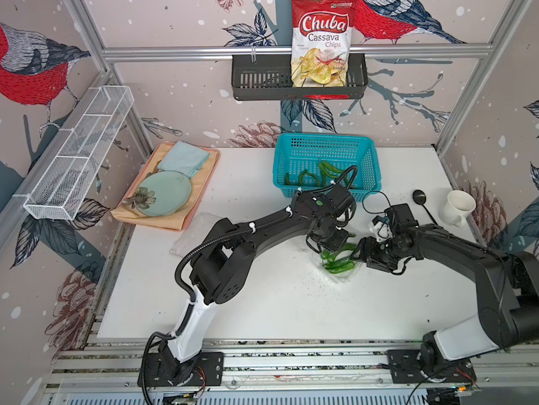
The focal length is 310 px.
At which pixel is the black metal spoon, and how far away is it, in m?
(419, 196), 1.058 m
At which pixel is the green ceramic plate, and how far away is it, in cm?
(163, 193), 107.6 cm
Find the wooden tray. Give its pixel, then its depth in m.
(168, 185), 1.090 m
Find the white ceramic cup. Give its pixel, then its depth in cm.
(452, 213), 93.1 cm
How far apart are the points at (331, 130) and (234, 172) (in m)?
0.419
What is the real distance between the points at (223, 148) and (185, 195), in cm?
28.0
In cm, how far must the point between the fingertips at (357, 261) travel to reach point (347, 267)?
4.0
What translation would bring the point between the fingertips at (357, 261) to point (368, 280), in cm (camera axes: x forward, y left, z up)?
-1.2, -2.7, -5.2
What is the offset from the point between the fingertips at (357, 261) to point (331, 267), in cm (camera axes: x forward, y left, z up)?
-0.9, 8.0, -1.6
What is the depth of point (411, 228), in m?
0.698
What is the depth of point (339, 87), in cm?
88.8
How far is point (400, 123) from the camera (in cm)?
119.7
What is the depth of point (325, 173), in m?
1.121
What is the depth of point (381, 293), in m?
0.862
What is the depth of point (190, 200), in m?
1.068
